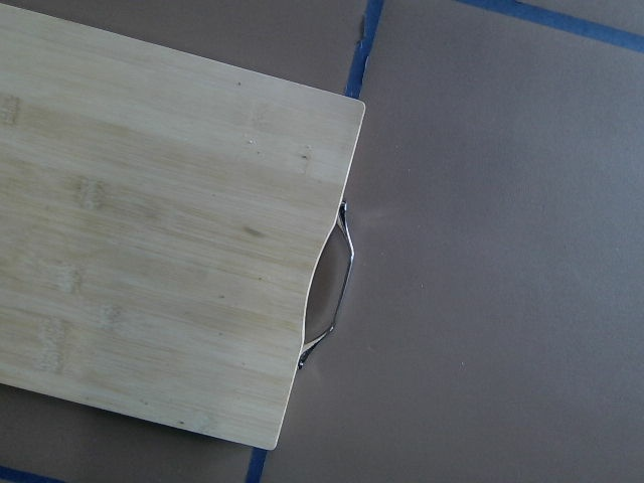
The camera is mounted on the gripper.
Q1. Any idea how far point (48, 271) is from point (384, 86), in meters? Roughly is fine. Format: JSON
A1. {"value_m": 0.25}

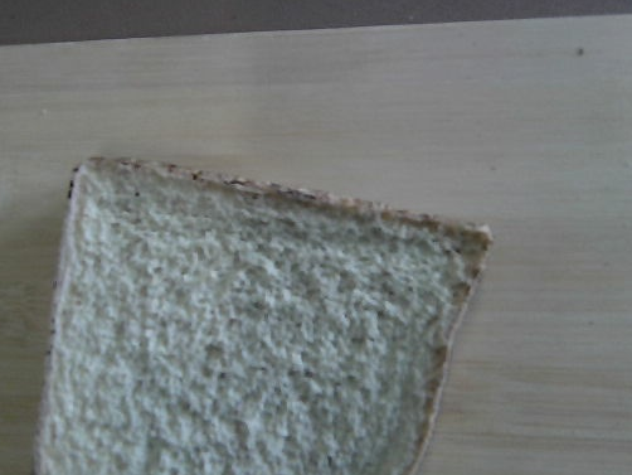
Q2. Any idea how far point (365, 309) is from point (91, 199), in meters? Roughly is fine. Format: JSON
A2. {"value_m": 0.08}

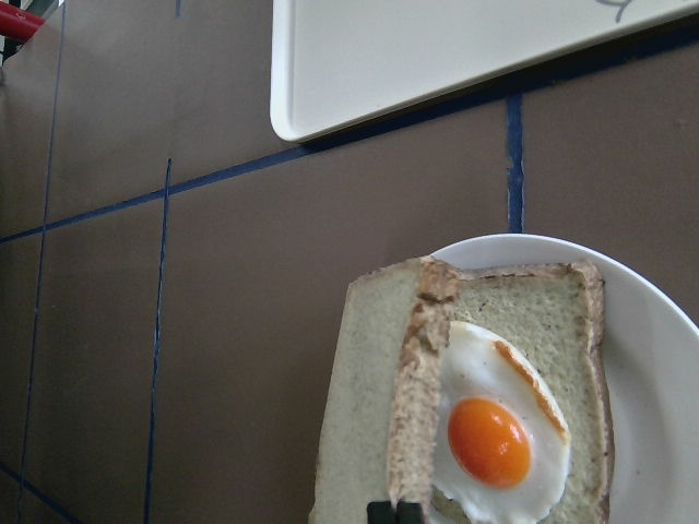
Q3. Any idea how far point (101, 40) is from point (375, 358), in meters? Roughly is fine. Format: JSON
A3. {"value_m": 0.77}

